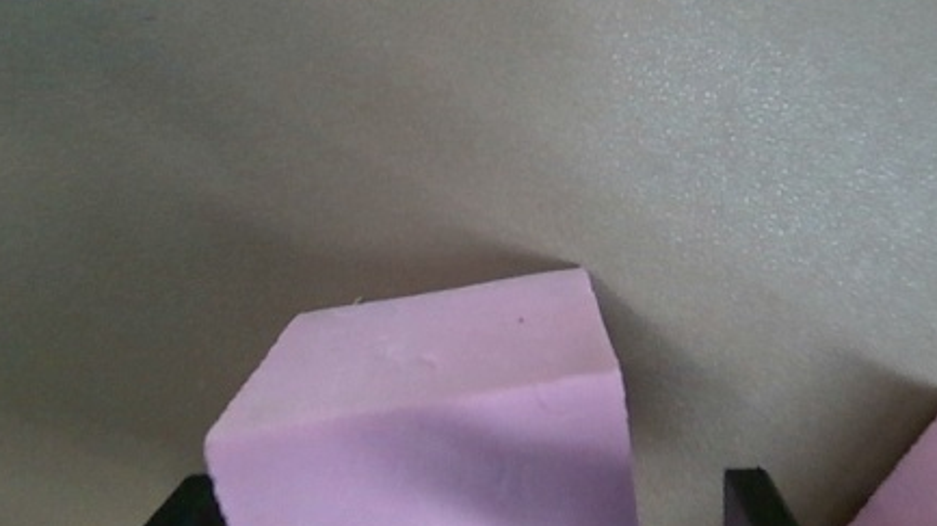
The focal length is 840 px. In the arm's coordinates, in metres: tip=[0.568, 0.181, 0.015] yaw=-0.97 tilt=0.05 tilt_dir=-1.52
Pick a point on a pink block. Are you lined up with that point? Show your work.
Pink block: pixel (446, 503)
Going straight down, the gripper lands at: (480, 483)
Offset right in the image ≈ -0.004 m
Offset up in the image ≈ 0.019 m (as if seen from straight overhead; perspective puts the point's pixel below the landing spot)
Image right, in the arm's axes = (cos(yaw), sin(yaw)) = (cos(-0.97), sin(-0.97)) = (0.565, -0.825)
Image up, in the arm's axes = (-sin(yaw), cos(yaw)) = (0.825, 0.565)
Move = offset right * image right + offset up * image up = -0.004 * (0.565, -0.825) + 0.019 * (0.825, 0.565) = (0.013, 0.014) m
Target = tip + move = (0.568, 0.181) + (0.013, 0.014) = (0.581, 0.195) m
Distance to move = sqrt(0.013^2 + 0.014^2) = 0.019 m
Lined up (within 0.02 m)? 0.019 < 0.02, so yes
